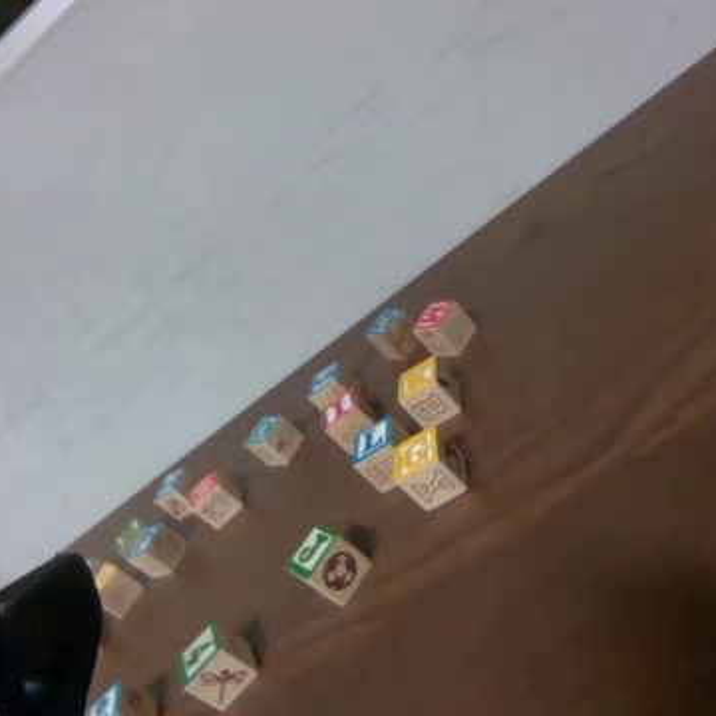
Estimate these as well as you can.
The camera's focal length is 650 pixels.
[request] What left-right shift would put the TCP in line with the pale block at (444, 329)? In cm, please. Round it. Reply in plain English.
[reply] The lateral move that lines the hand up with the pale block at (444, 329) is 3 cm to the right.
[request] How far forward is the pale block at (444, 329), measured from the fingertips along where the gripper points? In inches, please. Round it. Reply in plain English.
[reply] Depth-wise, along the approach, the pale block at (444, 329) lies in front of the fingers by 14 in.
